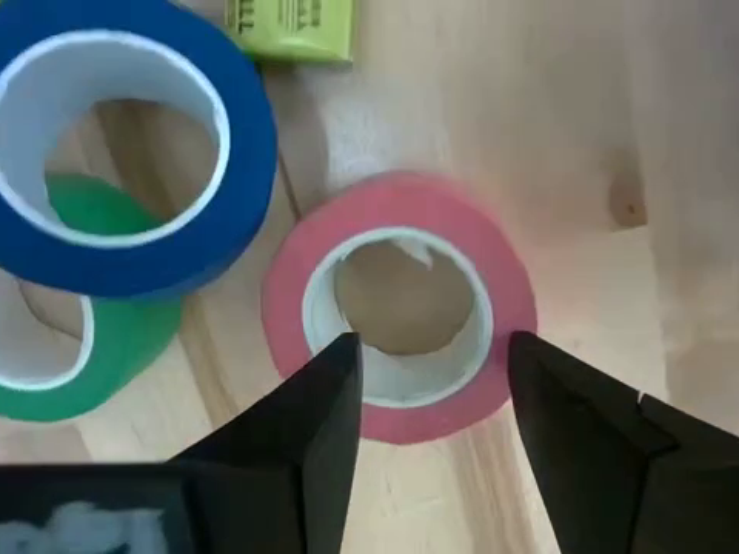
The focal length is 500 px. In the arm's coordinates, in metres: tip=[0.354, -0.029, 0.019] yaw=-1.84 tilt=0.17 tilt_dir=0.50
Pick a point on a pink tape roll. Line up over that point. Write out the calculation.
Pink tape roll: pixel (399, 314)
Spot straight below the gripper: (451, 321)
Gap right in the image ≈ -0.014 m
Gap up in the image ≈ 0.000 m
Image right, in the arm's axes = (cos(yaw), sin(yaw)) = (cos(-1.84), sin(-1.84)) = (-0.266, -0.964)
Image up, in the arm's axes = (-sin(yaw), cos(yaw)) = (0.964, -0.266)
Move = gap right * image right + gap up * image up = -0.014 * (-0.266, -0.964) + 0.000 * (0.964, -0.266) = (0.004, 0.013) m
Goal = tip + move = (0.354, -0.029) + (0.004, 0.013) = (0.358, -0.016) m
Distance to move = sqrt(0.004^2 + 0.013^2) = 0.014 m
Already lined up (within 0.02 m)? 0.014 < 0.02, so yes
